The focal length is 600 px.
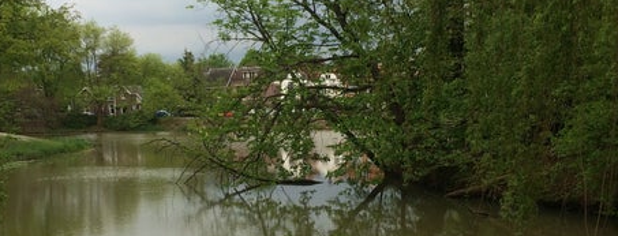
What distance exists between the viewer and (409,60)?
30.4 ft

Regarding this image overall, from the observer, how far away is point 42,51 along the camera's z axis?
25585 mm

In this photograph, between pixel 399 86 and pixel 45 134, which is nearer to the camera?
pixel 399 86

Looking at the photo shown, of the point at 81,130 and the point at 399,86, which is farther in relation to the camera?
the point at 81,130

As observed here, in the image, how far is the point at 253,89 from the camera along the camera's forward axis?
1359 cm

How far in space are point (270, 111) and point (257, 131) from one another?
65 cm

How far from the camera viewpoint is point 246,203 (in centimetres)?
1509

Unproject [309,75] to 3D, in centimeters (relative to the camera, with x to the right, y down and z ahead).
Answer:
(-1, -101, 1423)

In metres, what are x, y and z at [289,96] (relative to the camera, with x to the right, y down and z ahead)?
(-0.45, -0.50, 13.76)

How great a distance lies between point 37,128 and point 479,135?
4236 cm

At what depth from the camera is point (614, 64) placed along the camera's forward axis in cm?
325

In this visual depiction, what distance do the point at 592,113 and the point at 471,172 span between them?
6.82m

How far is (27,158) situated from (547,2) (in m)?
26.4

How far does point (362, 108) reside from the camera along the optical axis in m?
14.0

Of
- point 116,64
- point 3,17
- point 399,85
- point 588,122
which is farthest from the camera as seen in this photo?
point 116,64

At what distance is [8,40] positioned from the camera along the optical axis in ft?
67.2

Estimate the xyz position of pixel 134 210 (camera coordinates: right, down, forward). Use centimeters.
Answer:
(-421, 223, 1420)

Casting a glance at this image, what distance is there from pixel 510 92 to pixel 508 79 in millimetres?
165

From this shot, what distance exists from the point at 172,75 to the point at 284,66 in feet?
163

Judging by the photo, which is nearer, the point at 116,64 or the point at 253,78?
the point at 253,78

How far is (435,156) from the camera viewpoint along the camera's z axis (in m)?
12.4

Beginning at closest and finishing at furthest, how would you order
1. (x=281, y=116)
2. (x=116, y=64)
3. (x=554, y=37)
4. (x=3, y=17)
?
(x=554, y=37) → (x=281, y=116) → (x=3, y=17) → (x=116, y=64)

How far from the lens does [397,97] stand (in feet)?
38.5
